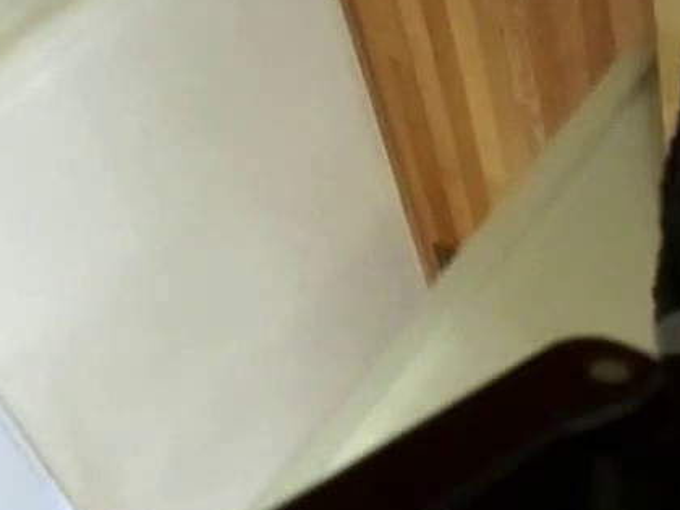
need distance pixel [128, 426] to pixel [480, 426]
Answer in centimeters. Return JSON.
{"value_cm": 206}
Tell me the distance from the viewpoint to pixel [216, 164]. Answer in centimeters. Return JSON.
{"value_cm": 212}
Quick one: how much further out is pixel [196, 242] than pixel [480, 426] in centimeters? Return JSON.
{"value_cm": 202}
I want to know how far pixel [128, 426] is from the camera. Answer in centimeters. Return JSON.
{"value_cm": 213}
